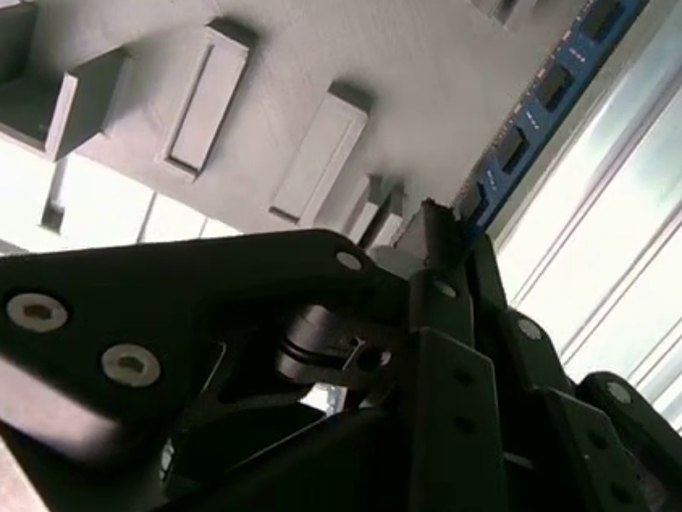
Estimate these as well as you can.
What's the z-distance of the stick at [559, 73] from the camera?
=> 14.3 cm or so.
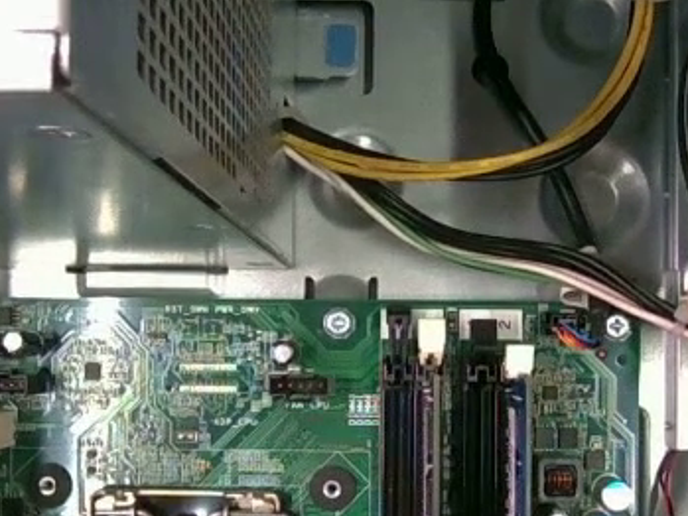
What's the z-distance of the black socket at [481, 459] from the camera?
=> 18.2 cm or so.
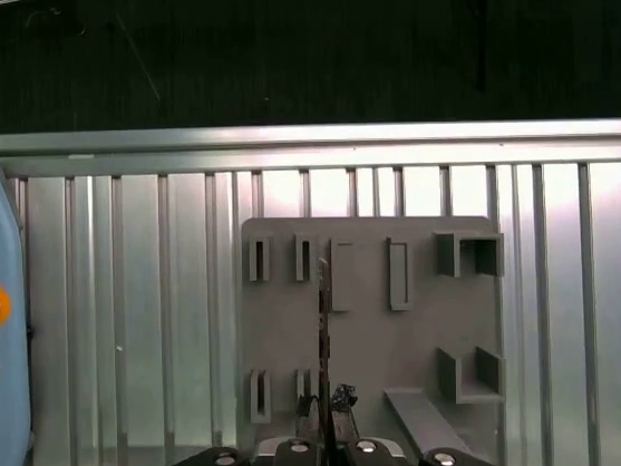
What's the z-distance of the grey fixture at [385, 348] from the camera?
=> 36.3 cm or so.
